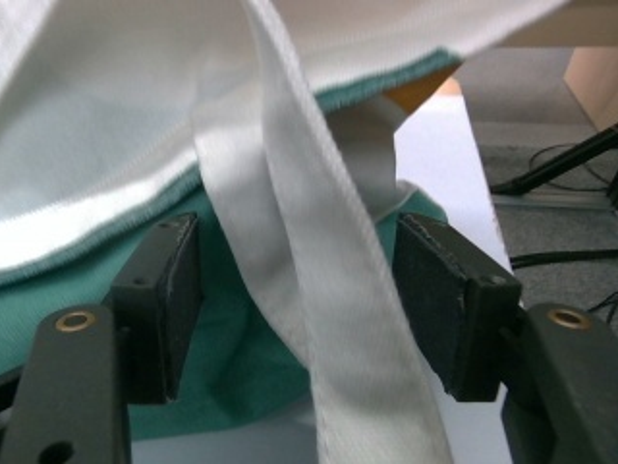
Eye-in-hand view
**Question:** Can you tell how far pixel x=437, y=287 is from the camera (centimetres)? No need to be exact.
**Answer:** 9 cm.

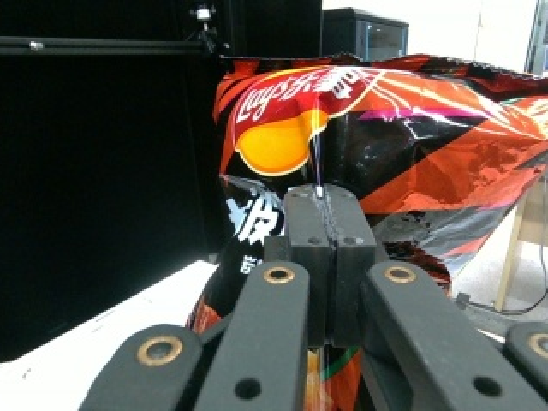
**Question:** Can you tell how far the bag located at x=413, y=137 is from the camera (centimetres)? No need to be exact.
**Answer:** 10 cm.

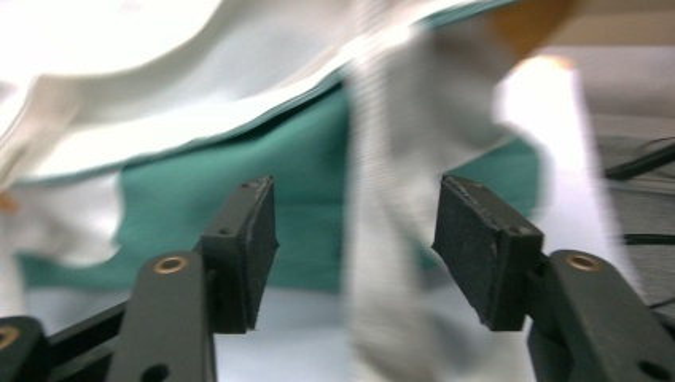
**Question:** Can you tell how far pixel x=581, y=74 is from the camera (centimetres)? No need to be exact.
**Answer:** 181 cm.

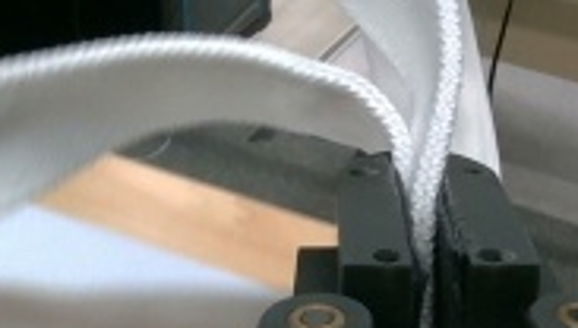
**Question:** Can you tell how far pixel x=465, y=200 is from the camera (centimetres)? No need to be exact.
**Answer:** 9 cm.

